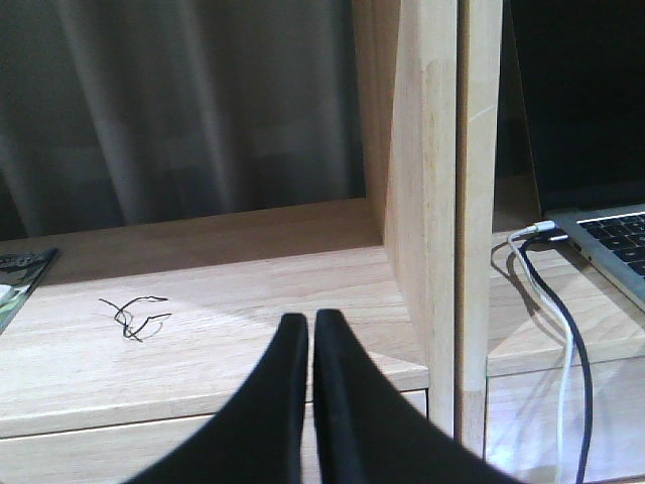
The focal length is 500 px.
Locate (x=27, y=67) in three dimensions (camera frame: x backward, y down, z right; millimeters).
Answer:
(-598, -183, -336)

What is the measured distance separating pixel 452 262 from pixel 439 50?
125mm

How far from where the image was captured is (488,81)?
0.262 meters

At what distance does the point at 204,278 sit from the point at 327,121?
277mm

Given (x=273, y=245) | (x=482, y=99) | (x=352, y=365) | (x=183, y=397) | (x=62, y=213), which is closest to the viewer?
(x=352, y=365)

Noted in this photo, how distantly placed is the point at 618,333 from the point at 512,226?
0.555 feet

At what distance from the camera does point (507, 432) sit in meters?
0.375

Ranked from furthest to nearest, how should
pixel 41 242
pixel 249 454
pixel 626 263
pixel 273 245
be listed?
1. pixel 41 242
2. pixel 273 245
3. pixel 626 263
4. pixel 249 454

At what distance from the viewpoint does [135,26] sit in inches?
22.85

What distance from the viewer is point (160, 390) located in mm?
349

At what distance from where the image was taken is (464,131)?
0.274 m

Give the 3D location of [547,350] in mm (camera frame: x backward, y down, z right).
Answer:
(-344, 89, 163)

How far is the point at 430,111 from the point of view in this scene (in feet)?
0.870

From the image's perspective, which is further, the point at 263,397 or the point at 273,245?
the point at 273,245

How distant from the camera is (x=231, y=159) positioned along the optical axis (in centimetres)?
66.0

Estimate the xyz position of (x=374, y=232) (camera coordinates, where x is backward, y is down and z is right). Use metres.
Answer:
(-0.523, 0.012, 0.067)

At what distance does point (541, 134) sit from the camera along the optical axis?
497mm

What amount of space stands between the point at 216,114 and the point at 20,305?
12.12 inches

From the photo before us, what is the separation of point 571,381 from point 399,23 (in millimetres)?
272

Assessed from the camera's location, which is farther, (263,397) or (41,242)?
(41,242)

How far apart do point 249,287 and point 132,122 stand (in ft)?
0.999

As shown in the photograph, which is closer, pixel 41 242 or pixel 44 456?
pixel 44 456

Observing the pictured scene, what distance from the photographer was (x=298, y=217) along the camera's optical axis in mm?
578
